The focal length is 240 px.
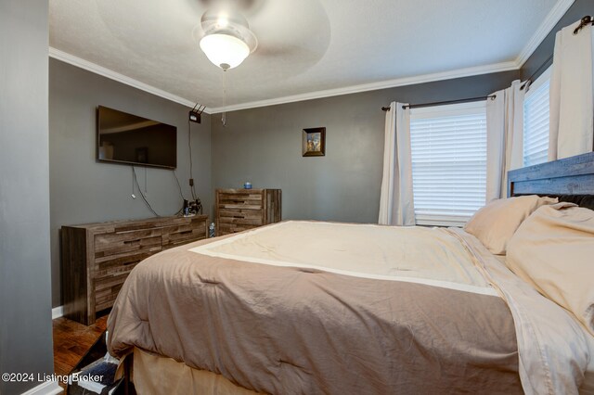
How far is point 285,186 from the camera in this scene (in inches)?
144

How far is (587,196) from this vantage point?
119 centimetres

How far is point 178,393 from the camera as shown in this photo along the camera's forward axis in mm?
1077

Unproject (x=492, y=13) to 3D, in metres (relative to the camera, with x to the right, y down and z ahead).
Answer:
(1.47, -1.39, 1.83)

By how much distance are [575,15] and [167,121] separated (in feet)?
13.5

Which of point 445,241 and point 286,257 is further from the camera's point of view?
point 445,241

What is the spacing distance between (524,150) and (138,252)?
405 cm

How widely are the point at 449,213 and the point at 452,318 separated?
247 cm

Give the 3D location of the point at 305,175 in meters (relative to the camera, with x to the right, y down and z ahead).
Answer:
(0.13, -0.32, 3.53)

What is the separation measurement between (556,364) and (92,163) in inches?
141

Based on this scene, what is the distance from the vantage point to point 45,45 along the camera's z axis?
1.33 m

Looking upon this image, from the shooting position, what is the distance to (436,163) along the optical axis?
2.89 m

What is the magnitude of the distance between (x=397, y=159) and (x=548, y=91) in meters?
1.34

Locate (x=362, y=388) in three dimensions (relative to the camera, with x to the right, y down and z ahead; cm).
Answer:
(21, 61, 77)

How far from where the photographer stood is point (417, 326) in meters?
0.74

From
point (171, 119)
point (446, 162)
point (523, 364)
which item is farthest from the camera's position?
point (171, 119)

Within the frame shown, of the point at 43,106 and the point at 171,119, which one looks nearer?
the point at 43,106

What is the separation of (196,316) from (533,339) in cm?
112

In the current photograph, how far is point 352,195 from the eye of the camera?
329cm

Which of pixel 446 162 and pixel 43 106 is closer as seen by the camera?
pixel 43 106

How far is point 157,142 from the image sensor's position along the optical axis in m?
3.22

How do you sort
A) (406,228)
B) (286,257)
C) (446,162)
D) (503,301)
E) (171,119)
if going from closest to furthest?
(503,301), (286,257), (406,228), (446,162), (171,119)

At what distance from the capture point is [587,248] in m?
0.78
